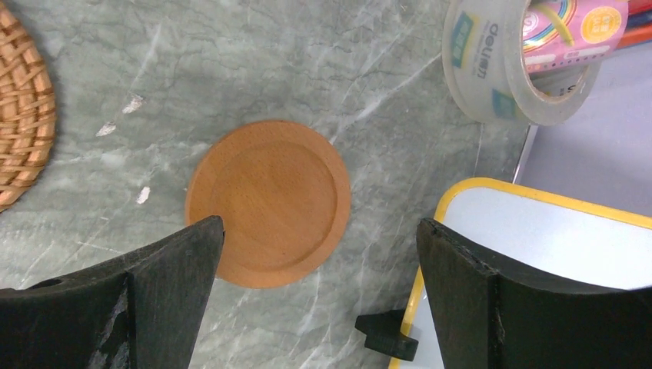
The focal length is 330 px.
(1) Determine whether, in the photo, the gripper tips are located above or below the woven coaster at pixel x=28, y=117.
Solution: The gripper tips appear below the woven coaster at pixel x=28, y=117 in the photo.
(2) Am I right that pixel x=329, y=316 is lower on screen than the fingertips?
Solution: Yes.
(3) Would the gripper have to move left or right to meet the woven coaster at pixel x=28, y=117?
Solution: To center on the woven coaster at pixel x=28, y=117, the arm must translate left.
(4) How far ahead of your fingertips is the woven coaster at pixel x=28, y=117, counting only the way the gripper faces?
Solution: The remaining forward travel before the fingers are even with the woven coaster at pixel x=28, y=117 is 1.5 cm.
